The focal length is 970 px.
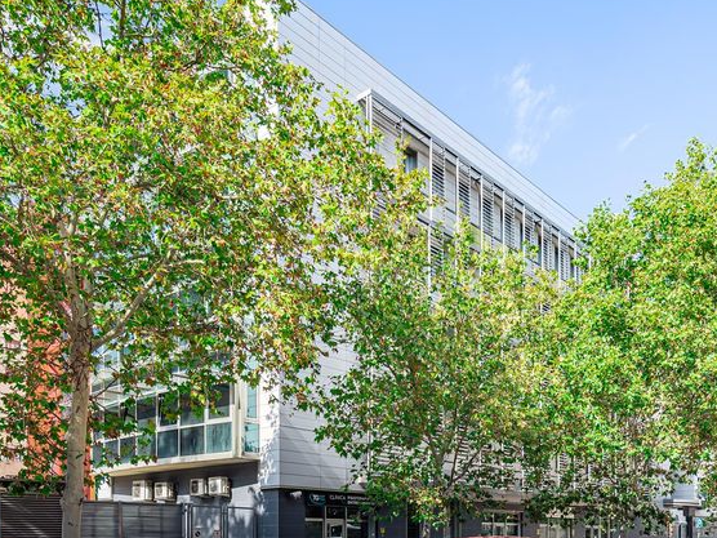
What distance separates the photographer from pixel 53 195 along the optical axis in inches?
608

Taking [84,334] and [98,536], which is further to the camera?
[98,536]

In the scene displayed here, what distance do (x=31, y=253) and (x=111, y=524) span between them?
1401 centimetres

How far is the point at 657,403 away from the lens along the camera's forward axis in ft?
98.5

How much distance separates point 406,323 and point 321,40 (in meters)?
14.4

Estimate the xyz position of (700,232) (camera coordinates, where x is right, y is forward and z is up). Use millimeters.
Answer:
(11877, 33608, 1251)

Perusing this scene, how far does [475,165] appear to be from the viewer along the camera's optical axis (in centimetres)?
4286

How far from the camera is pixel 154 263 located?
1761 centimetres

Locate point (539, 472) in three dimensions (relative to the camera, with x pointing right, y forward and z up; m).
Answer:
(5.56, 29.71, -6.25)

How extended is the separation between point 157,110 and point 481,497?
14441 millimetres

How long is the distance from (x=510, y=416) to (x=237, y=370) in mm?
7633

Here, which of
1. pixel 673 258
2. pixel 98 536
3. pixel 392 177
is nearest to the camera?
pixel 392 177

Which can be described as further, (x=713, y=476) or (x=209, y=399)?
(x=713, y=476)

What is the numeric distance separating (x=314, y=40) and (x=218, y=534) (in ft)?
54.9

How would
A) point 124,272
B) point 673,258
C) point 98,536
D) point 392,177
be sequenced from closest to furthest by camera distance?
point 124,272
point 392,177
point 98,536
point 673,258

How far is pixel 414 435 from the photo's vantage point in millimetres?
24317

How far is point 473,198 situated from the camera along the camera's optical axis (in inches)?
1653

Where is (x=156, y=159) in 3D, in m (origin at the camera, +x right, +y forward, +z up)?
(-3.31, 16.08, 1.80)

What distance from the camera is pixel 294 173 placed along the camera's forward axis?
1766 centimetres

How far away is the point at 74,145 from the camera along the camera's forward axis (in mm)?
15754

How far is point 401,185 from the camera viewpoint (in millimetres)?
20669

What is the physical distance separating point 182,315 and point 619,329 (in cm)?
1702

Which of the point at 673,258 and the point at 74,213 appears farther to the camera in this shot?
the point at 673,258
